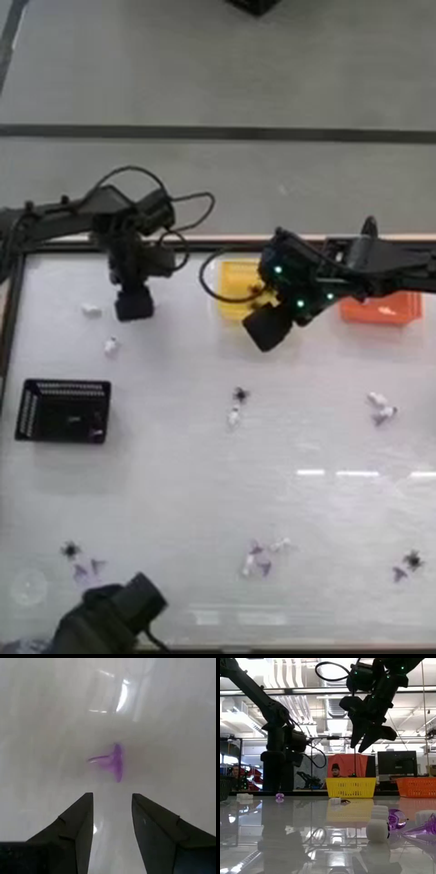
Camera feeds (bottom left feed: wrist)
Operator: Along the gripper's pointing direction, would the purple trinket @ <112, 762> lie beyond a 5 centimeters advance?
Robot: nope
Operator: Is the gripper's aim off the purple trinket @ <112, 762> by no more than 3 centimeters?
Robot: yep
